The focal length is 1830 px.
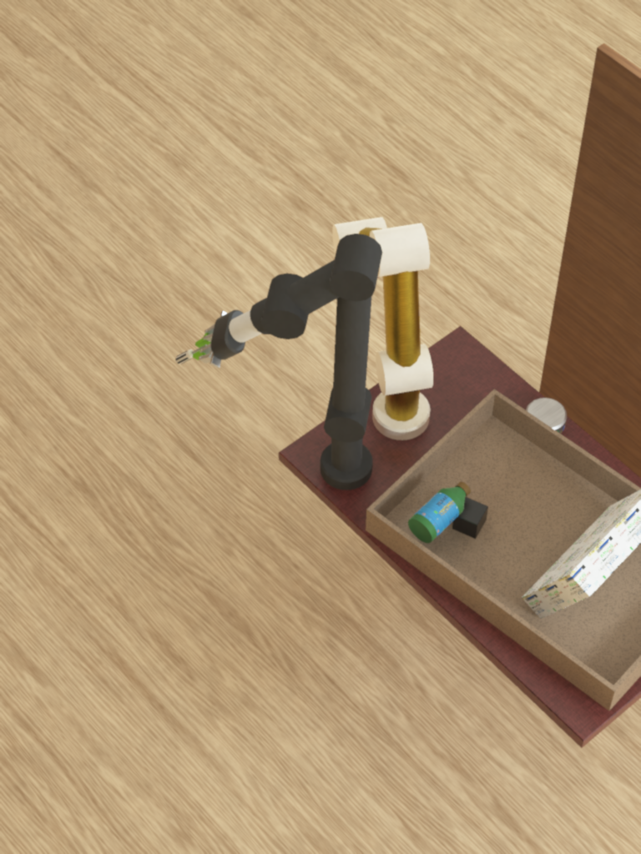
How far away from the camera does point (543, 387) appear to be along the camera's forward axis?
449.2 cm

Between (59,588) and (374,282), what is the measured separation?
1518 mm

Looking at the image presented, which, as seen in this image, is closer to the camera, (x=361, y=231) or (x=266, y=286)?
(x=361, y=231)

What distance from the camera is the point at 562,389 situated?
4429mm

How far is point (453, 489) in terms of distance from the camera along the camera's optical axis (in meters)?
3.579

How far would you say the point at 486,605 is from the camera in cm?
349.2

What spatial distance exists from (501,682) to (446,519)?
81.2cm

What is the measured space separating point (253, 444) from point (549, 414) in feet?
3.505

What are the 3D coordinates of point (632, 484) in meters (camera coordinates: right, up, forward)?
(0.616, -0.115, 3.626)

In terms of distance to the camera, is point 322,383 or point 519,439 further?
point 322,383

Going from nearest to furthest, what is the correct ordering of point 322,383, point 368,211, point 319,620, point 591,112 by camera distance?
point 591,112
point 319,620
point 322,383
point 368,211

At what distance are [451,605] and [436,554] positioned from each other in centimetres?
11.7

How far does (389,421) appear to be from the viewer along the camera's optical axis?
3.765 m

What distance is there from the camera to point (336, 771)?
4.096 m

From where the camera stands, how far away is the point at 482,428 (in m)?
3.796

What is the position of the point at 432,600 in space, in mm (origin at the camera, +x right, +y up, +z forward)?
(218, -338, 3562)

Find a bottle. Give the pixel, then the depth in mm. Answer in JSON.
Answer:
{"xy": [438, 512], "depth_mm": 3543}

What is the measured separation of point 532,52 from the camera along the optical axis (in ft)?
18.036
